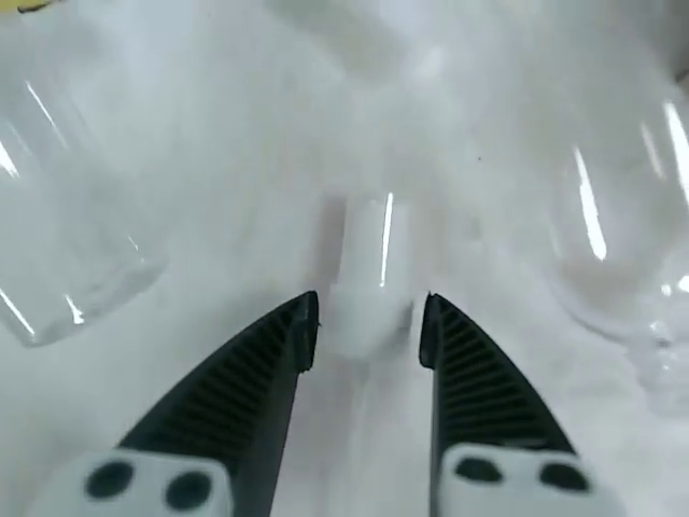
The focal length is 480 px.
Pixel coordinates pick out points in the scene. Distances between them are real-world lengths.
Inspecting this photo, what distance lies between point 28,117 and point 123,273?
6.6 centimetres

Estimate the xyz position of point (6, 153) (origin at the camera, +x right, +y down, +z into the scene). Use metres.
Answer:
(-0.125, -0.038, 0.174)

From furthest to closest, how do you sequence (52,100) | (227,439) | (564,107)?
(52,100) > (564,107) > (227,439)

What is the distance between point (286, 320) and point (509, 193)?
72 millimetres

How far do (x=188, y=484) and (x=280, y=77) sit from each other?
0.12 m

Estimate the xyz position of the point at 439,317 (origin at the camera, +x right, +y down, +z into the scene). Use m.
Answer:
(0.021, 0.015, 0.122)

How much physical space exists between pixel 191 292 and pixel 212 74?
0.07 meters

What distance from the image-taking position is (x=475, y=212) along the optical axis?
0.14 meters

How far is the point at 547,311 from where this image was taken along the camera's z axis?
0.451ft

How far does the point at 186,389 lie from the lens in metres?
0.10

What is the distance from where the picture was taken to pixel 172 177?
161 millimetres

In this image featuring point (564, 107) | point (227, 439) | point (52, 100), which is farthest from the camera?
point (52, 100)

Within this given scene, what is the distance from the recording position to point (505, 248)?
140mm

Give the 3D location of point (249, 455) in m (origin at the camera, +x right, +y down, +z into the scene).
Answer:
(-0.019, 0.035, 0.087)

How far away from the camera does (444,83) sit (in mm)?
140

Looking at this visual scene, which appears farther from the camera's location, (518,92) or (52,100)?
(52,100)

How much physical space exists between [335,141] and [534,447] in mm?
100

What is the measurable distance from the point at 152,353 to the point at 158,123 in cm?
7.8

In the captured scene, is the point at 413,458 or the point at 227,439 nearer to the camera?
the point at 227,439

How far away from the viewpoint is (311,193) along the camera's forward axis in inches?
5.90

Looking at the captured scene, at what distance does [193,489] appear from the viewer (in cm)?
7.6

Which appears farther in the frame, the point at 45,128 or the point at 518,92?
the point at 45,128

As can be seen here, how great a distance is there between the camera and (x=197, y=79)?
0.516ft
